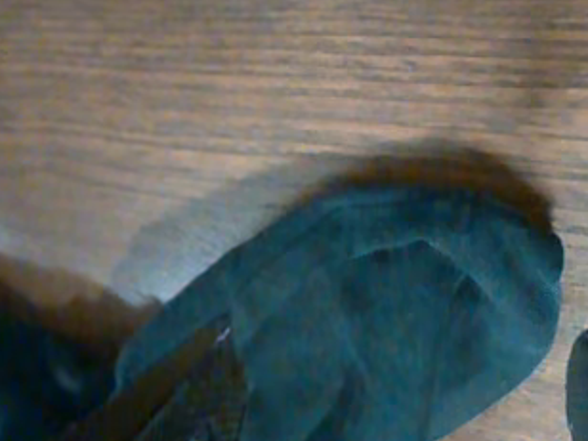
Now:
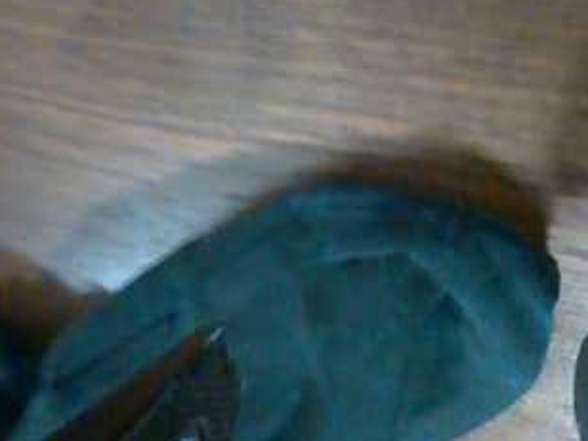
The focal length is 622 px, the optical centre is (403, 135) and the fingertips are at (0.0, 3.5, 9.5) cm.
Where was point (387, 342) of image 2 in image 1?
[416, 323]
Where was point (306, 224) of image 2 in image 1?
[336, 224]
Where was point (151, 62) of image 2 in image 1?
[188, 91]
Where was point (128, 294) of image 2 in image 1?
[183, 301]
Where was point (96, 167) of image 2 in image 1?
[146, 190]
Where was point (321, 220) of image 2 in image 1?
[349, 219]
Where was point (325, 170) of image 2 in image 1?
[349, 176]
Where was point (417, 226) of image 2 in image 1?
[434, 217]
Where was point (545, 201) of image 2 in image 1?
[546, 186]
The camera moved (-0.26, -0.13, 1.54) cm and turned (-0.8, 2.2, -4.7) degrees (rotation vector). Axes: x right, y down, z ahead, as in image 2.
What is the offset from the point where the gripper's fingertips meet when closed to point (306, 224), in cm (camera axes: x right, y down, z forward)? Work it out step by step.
Same point in image 1: (336, 224)
Lens distortion: small
Without the rotation = (336, 224) rotated by (0.8, -2.2, 4.7) degrees = (305, 209)
Shift in y = 209 - 224 = -15 px
Pixels from centre = 209 - 135 = 74 px
Depth = (focal length * move down - pixels from centre * move ahead) / shift = (622 * (-0.13) - 74 * 1.54) / (-15) = (-80.86 - 113.96) / (-15) = -194.82 / (-15) = 13.0 cm
Right of the camera = (x - centre x) * depth / focal length = (306 - 403) * 13.0 / 622 = -2.0 cm
Down from the camera = (y - centre y) * depth / focal length = (224 - 135) * 13.0 / 622 = 1.9 cm
Offset = (right, down, depth) - fingertips = (-2.0, 1.9, 13.0) - (0.0, 3.5, 9.5) = (-2.0, -1.6, 3.5) cm
Between the fingers? no
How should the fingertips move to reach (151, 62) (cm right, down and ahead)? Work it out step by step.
Same point in image 1: (188, 91)
Lens distortion: small
Without the rotation = (188, 91) rotated by (0.8, -2.2, 4.7) degrees = (165, 63)
Shift in x = 165 - 151 = 14 px
Pixels from centre = 165 - 403 = -238 px
Depth = (focal length * move right - pixels from centre * move ahead) / shift = (622 * (-0.26) - (-238) * 1.54) / 14 = (-161.72 - (-366.52)) / 14 = 204.8 / 14 = 14.6 cm
Right of the camera = (x - centre x) * depth / focal length = (151 - 403) * 14.6 / 622 = -5.9 cm
Down from the camera = (y - centre y) * depth / focal length = (62 - 135) * 14.6 / 622 = -1.7 cm
Offset = (right, down, depth) - fingertips = (-5.9, -1.7, 14.6) - (0.0, 3.5, 9.5) = (-5.9, -5.2, 5.1) cm
Between the fingers? no
